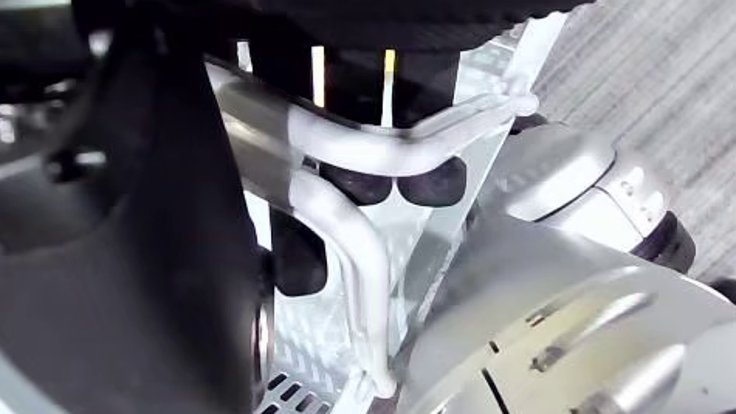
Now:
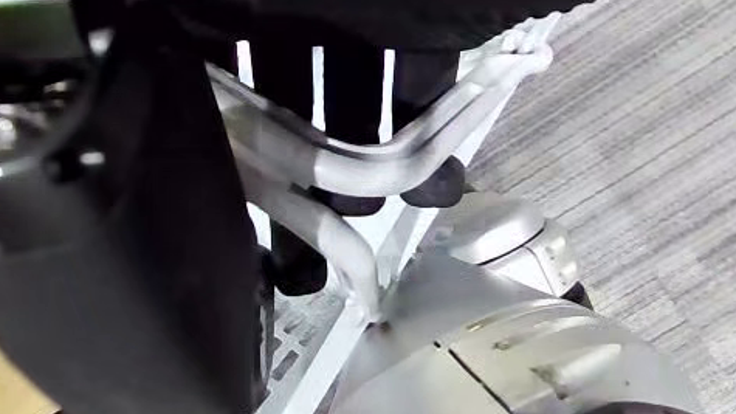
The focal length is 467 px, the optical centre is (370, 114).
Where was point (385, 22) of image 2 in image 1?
on the gripper
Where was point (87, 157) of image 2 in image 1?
on the gripper
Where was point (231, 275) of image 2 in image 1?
on the gripper
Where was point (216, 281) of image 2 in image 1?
on the gripper
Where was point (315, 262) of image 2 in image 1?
on the gripper
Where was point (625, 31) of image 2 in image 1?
out of view
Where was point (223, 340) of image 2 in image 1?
on the gripper
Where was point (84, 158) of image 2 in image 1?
on the gripper
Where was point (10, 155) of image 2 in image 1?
on the gripper
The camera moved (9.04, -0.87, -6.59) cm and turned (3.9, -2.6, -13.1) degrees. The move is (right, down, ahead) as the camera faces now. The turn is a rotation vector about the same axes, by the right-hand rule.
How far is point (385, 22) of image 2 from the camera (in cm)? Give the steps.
Same point in image 1: it moves with the camera, so can't triangulate
Depth ~ 6.2 cm
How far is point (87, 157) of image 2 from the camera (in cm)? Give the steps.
Same point in image 1: it moves with the camera, so can't triangulate
Depth ~ 4.2 cm
